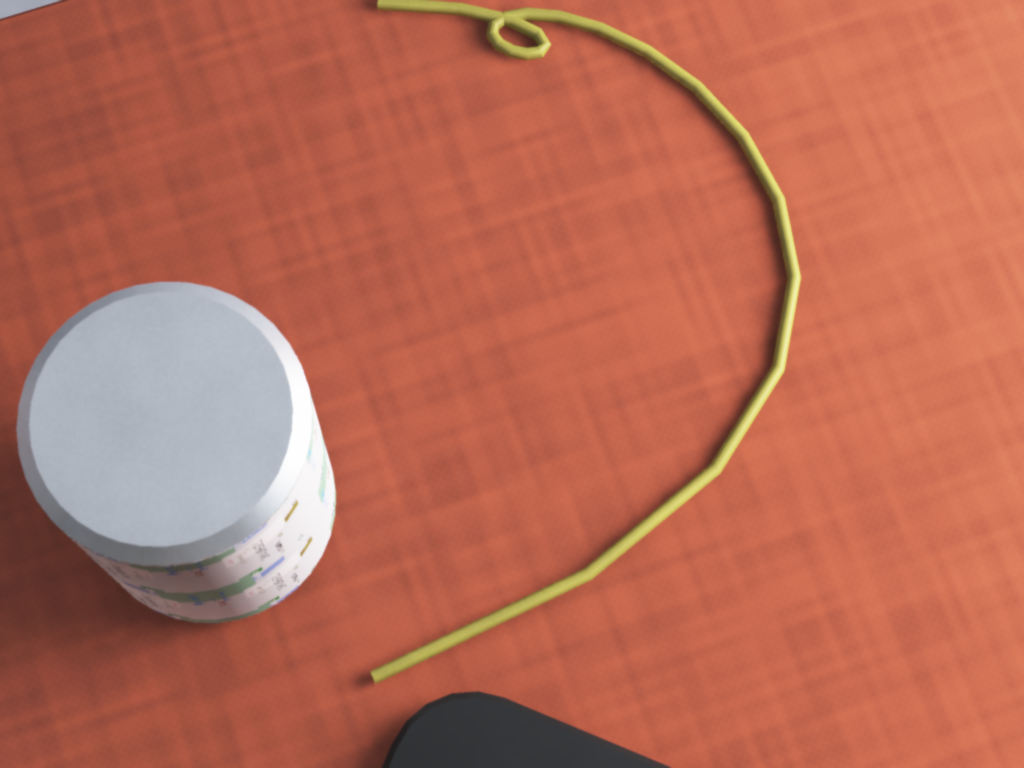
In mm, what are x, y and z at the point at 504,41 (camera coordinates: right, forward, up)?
(-2, 615, 112)

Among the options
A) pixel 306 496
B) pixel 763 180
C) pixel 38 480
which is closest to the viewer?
pixel 38 480

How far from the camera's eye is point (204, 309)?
0.477 m

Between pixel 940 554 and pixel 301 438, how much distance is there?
217 mm

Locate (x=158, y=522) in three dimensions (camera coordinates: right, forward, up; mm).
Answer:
(-87, 462, -34)

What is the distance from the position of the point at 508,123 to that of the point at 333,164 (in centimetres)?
5.9

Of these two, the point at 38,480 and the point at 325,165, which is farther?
the point at 325,165

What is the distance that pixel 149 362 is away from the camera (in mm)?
473

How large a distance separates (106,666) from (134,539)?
114 millimetres

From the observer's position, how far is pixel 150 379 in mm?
472

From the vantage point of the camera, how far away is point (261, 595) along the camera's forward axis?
1.770 feet

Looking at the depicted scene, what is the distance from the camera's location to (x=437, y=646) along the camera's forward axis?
0.562 metres

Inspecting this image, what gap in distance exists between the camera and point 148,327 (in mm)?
475

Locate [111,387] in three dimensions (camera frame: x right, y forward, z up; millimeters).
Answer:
(-101, 471, -1)

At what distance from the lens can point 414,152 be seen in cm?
60.8

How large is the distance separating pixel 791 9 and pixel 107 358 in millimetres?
275

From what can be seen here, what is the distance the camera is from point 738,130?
60.9cm

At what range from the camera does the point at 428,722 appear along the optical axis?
550 millimetres

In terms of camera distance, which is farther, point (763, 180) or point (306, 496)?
point (763, 180)

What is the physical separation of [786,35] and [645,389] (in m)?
0.132

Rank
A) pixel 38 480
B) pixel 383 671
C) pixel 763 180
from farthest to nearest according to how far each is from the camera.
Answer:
pixel 763 180 > pixel 383 671 > pixel 38 480

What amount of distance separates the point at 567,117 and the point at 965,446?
166 mm

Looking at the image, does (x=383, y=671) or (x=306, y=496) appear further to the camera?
(x=383, y=671)
